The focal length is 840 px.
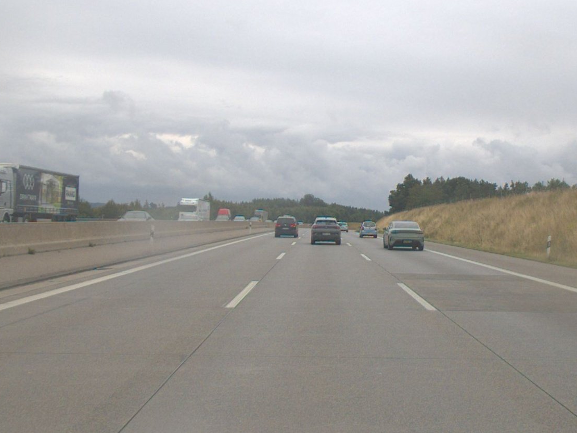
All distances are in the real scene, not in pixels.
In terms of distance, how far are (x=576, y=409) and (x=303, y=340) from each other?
14.1ft

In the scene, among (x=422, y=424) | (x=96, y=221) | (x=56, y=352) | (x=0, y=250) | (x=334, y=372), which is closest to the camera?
(x=422, y=424)

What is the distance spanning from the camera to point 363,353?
31.3ft

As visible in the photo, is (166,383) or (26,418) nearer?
(26,418)

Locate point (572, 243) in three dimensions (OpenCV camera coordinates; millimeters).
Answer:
(14351, 1299, 41712)

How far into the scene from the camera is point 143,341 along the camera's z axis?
1046cm

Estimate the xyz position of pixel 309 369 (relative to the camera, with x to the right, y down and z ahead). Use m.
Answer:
(0.22, 1.49, 8.61)

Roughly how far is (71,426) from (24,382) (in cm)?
192

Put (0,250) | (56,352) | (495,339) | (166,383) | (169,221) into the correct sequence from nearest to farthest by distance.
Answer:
(166,383)
(56,352)
(495,339)
(0,250)
(169,221)

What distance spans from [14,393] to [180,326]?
4.55 m

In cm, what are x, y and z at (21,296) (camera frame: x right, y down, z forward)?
(-494, 142, 1596)

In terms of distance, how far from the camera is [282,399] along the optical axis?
719 centimetres

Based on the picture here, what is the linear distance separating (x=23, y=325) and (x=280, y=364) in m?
4.66

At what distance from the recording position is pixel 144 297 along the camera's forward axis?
16.1 meters

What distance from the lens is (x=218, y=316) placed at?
13.1 m

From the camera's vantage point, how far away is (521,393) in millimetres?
7507

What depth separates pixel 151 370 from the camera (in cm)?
846

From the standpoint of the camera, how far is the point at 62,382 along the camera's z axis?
7821 millimetres

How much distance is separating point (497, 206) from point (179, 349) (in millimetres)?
67214

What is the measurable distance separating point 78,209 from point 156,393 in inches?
2392

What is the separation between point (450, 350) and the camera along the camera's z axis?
9.74 meters

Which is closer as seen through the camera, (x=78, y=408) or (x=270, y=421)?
(x=270, y=421)

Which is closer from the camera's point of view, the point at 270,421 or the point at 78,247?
the point at 270,421
